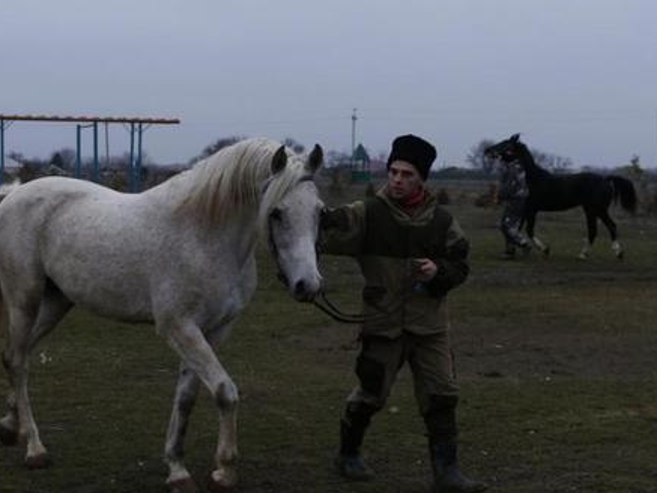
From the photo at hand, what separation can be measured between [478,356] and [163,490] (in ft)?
16.9

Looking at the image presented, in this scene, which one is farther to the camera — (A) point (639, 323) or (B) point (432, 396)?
(A) point (639, 323)

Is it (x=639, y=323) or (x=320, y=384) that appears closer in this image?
(x=320, y=384)

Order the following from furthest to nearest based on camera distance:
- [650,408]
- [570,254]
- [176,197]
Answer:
1. [570,254]
2. [650,408]
3. [176,197]

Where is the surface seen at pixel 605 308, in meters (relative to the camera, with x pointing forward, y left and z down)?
(13.12, -3.33, 0.76)

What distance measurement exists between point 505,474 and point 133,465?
2036 millimetres

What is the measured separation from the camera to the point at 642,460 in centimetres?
615

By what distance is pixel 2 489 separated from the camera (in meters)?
5.26

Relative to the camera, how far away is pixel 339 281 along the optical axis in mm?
15247

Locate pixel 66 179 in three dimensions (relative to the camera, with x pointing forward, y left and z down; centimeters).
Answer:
(614, 153, -39)

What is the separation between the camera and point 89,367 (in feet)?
28.7

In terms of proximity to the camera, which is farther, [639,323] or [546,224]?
[546,224]

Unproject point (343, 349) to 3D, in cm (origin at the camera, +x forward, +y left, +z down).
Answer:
(1016, -14, 98)

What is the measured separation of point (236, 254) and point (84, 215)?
1.03m

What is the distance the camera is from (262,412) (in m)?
7.23

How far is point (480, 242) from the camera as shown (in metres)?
21.8

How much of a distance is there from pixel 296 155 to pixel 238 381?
371 cm

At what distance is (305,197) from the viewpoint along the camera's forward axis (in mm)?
4925

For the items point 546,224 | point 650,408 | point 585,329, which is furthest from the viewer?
point 546,224

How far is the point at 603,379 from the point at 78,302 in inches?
193

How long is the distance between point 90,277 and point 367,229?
1483 mm

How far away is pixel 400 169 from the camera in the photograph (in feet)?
17.8

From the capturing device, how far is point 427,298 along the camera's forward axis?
5.43 m
